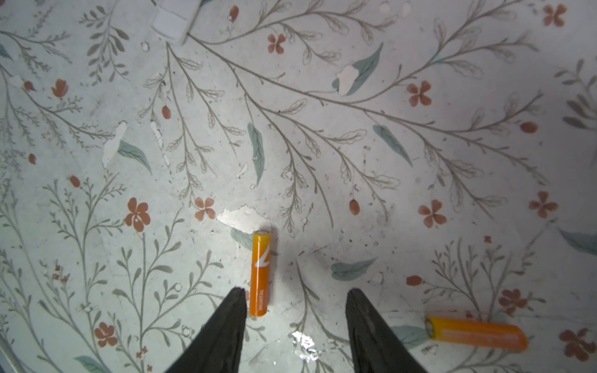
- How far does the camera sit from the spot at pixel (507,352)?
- ~11.1 centimetres
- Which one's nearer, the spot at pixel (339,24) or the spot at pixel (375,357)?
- The spot at pixel (375,357)
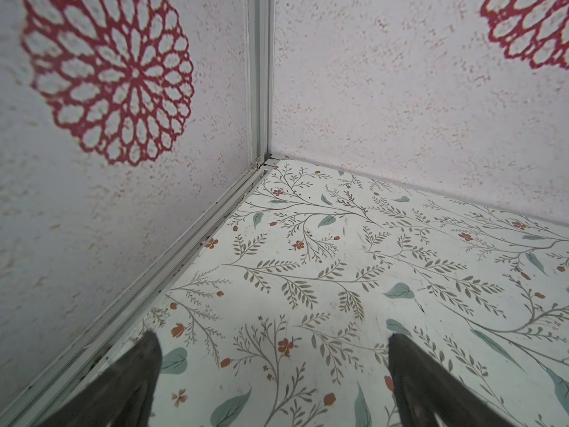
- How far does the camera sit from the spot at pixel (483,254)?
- ~30.0 centimetres
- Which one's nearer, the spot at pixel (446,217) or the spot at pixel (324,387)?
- The spot at pixel (324,387)
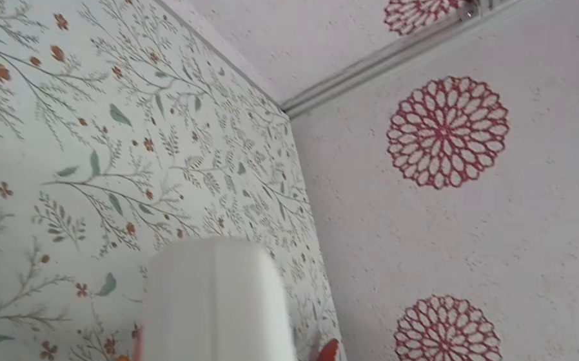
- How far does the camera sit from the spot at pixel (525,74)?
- ~86.9 centimetres
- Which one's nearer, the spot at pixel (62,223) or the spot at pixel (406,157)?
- The spot at pixel (62,223)
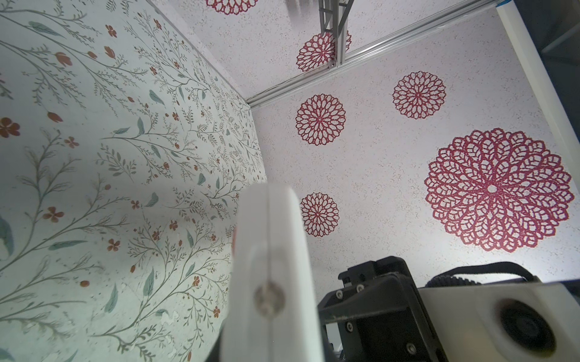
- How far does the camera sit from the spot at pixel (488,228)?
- ~66.3 centimetres
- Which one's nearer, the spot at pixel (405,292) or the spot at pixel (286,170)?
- The spot at pixel (405,292)
